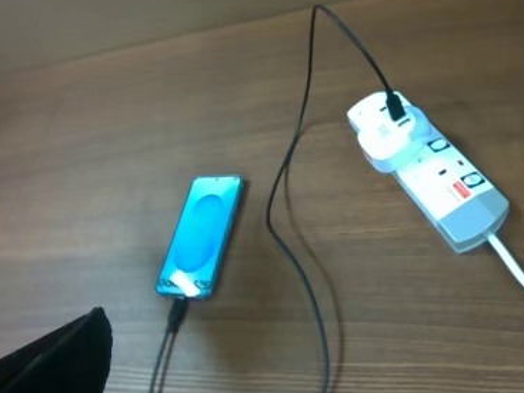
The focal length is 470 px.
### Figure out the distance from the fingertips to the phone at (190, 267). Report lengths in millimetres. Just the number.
432

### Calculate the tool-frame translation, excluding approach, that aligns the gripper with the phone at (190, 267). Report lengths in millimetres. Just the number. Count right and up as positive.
[-155, -230]

